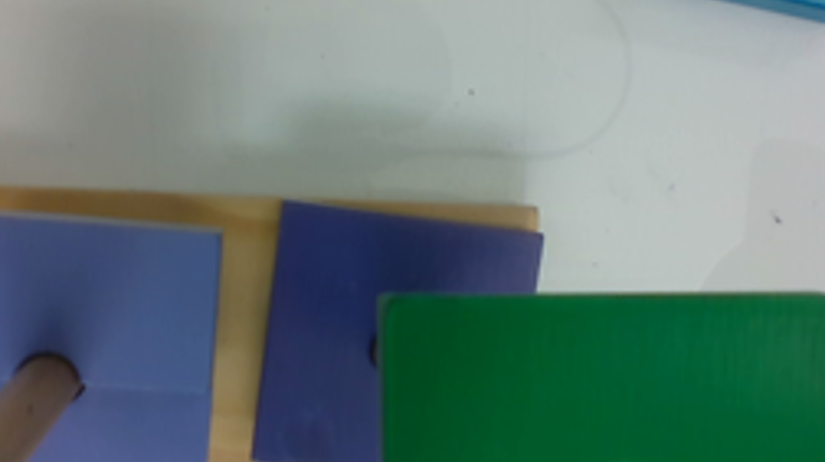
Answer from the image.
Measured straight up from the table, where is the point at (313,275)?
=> roughly 34 mm
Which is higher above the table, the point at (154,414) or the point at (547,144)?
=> the point at (154,414)
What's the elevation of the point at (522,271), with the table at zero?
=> roughly 36 mm
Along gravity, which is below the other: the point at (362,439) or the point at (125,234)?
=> the point at (362,439)
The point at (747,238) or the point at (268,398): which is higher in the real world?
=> the point at (268,398)
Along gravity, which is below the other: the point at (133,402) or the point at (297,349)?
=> the point at (297,349)
